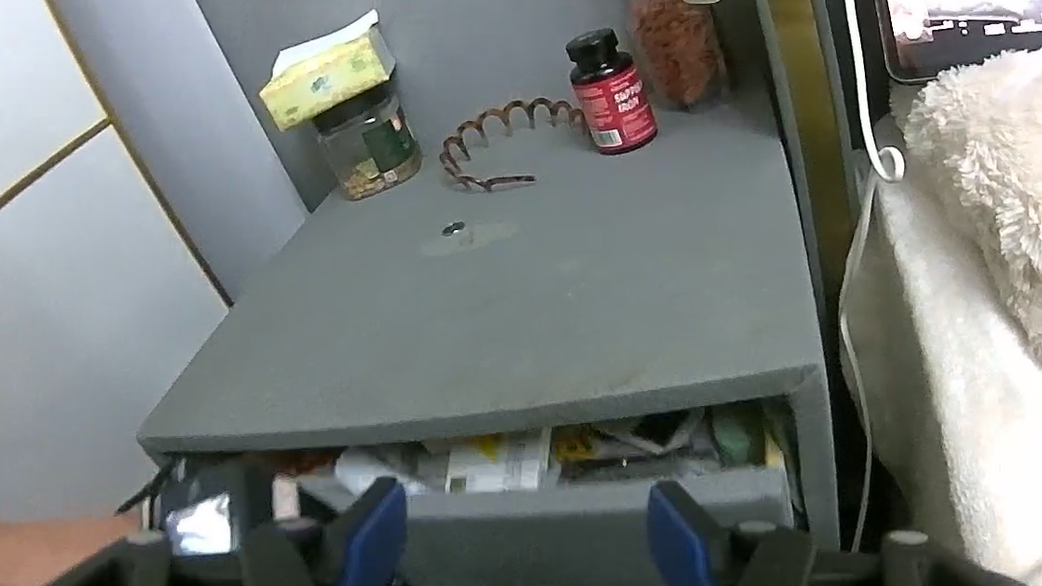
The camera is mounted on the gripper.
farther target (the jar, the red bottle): jar
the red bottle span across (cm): 5
